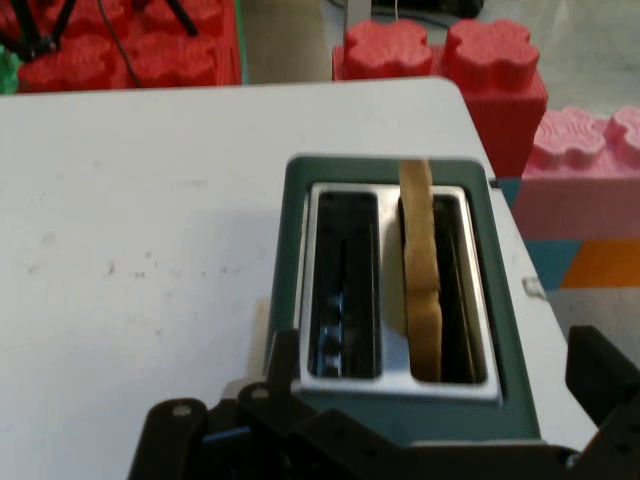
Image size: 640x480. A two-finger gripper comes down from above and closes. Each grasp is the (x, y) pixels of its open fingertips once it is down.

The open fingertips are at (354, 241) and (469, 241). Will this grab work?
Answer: Yes

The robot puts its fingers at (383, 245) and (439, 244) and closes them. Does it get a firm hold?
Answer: Yes

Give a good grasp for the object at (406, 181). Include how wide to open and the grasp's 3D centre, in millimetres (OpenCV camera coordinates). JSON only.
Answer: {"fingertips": [[376, 245], [446, 244]], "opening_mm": 36, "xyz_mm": [47, 3, 311]}

